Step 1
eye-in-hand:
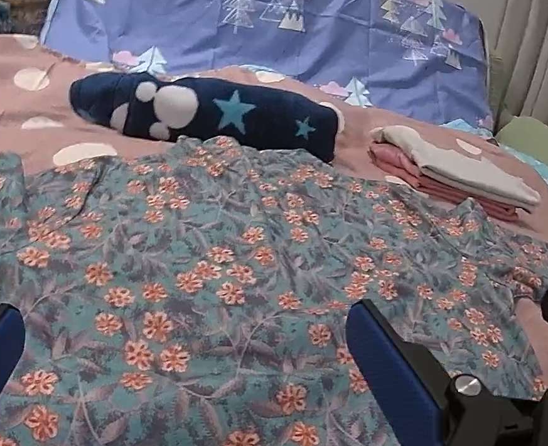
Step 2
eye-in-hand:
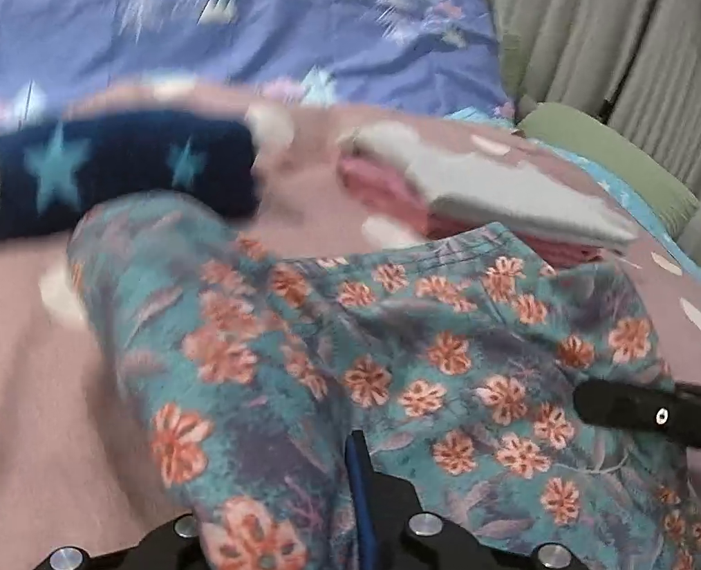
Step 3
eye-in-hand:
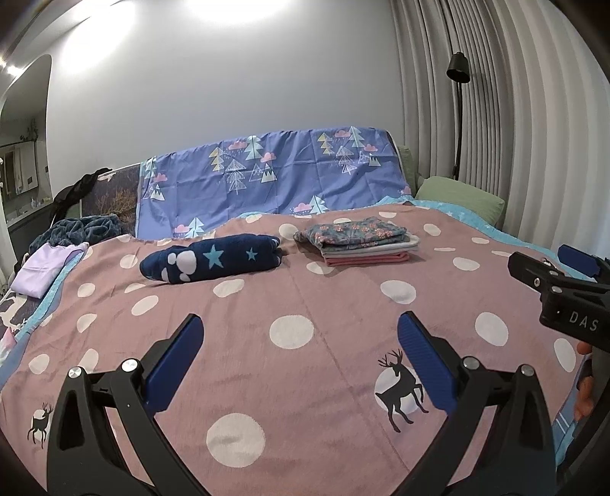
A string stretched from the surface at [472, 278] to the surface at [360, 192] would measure eighty-eight centimetres.
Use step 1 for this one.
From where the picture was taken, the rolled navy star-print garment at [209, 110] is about forty-nine centimetres away.
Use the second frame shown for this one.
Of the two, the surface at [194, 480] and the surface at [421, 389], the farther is the surface at [421, 389].
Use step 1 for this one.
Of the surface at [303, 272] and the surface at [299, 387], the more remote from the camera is the surface at [303, 272].
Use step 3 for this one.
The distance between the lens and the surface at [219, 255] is fifty-three centimetres.
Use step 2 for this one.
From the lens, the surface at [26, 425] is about fourteen centimetres away.
